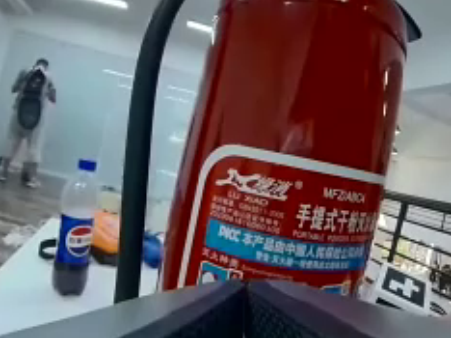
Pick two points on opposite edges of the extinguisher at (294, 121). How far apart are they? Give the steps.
True size ≈ 14.4 cm
Edge pixels: (129, 107), (394, 131)
Size in pixels = √((394 − 129)² + (131 − 107)²) = 266 px
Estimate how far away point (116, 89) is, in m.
4.916
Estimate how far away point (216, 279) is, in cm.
12.6
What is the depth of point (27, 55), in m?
4.400
